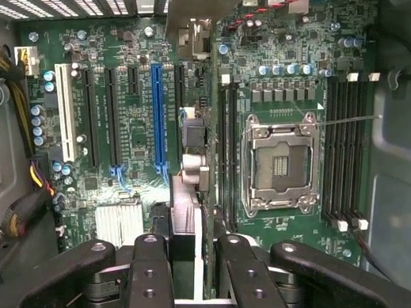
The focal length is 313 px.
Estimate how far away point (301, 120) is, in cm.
29.5
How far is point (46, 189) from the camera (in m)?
0.24
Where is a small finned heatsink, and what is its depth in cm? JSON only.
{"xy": [119, 220], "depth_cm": 29.7}
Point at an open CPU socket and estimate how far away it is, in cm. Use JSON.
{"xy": [279, 165], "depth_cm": 30.0}
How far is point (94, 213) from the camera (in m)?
0.30
